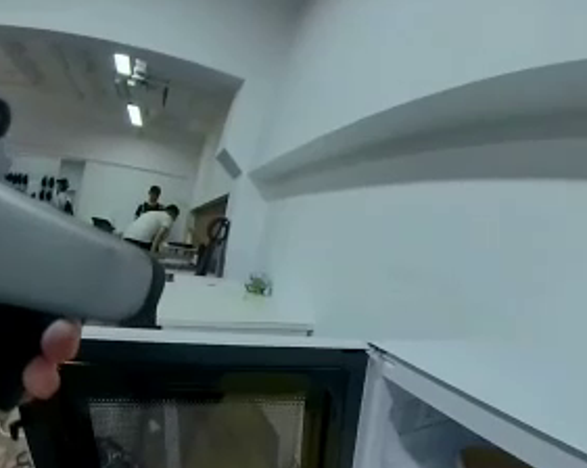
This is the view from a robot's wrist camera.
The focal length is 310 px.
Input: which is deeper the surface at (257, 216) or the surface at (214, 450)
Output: surface at (257, 216)
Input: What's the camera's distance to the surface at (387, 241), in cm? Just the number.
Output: 101.8
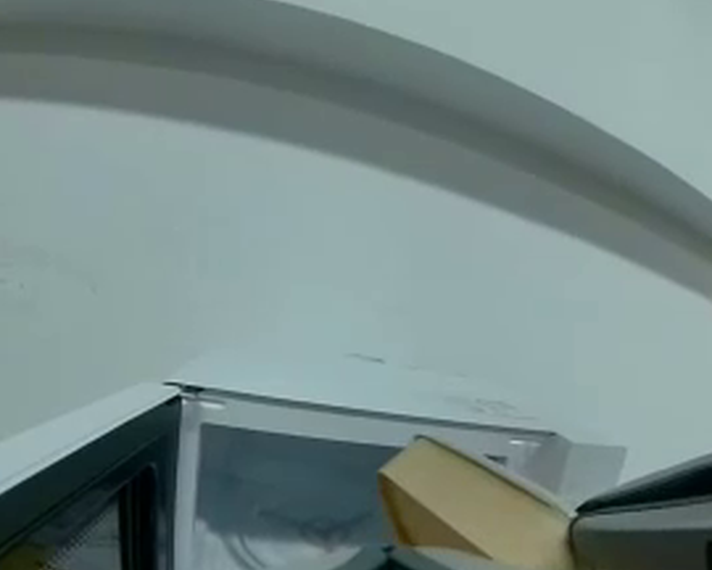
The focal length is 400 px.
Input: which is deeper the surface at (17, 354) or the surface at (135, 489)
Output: surface at (17, 354)
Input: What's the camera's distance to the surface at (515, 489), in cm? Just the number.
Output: 19.5
